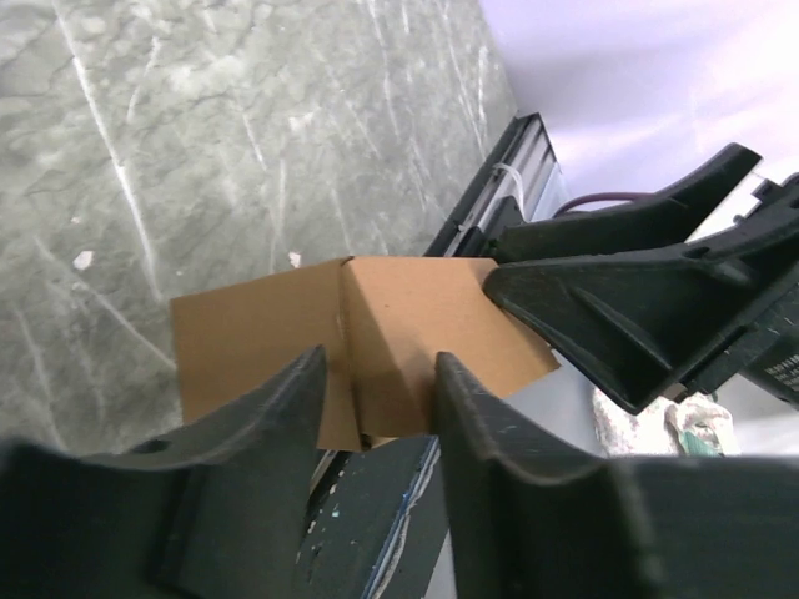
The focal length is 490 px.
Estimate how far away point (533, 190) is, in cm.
57.8
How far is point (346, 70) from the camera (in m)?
0.327
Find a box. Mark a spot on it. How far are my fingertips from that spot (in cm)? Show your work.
Where the fingertips would meet: at (378, 360), depth ≈ 14.9 cm
Box: at (383, 312), depth ≈ 14.9 cm
Ahead = object depth − fingertip depth = 14.9 − 14.9 = 0.0 cm
Right of the fingertips ≈ 0.2 cm
Down from the fingertips ≈ -1.5 cm
Total distance = √(ahead² + right² + down²) = √(0.0² + 0.2² + (-1.5)²) = 1.5 cm
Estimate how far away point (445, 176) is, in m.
0.418
